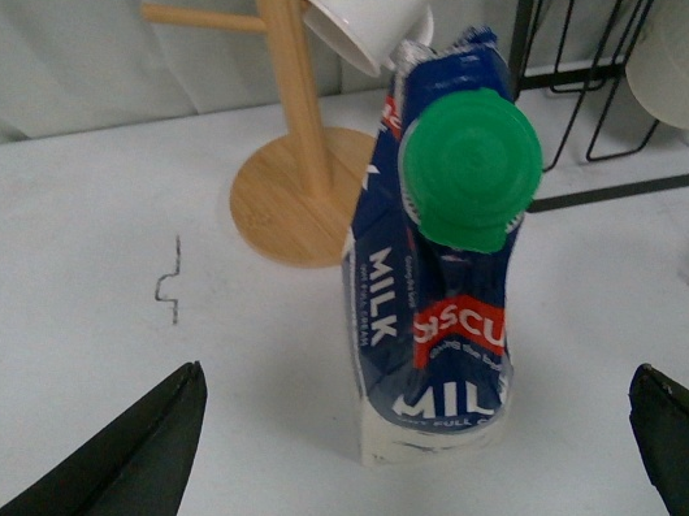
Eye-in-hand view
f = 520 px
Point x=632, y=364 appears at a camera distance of 28.6 centimetres.
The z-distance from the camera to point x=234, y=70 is 39.3 centimetres.
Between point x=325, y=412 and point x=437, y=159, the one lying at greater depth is point x=325, y=412.
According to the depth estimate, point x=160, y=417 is 8.2 centimetres from the camera.
